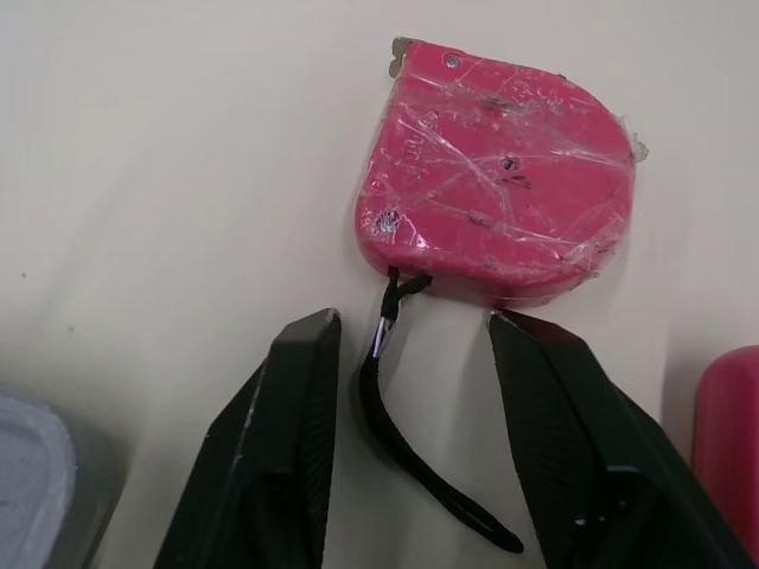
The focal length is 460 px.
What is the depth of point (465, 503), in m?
0.090
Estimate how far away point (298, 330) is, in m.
0.096
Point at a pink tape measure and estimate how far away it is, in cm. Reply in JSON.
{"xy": [497, 196], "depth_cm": 10.1}
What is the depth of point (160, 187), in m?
0.120
